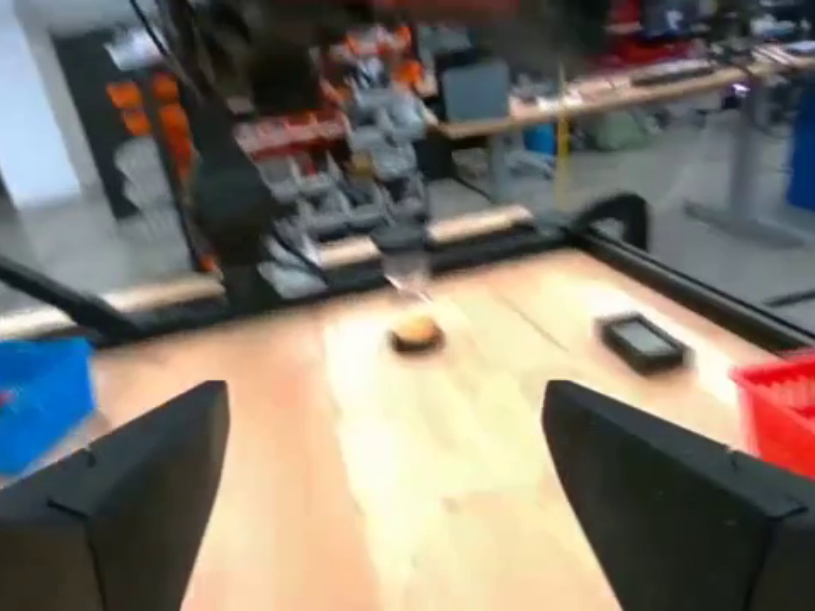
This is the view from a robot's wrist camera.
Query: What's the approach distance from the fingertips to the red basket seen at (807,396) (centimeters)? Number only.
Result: 15.0
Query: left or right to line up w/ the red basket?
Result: right
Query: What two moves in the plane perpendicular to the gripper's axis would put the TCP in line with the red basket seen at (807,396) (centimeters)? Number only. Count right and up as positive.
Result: [23.3, -8.4]
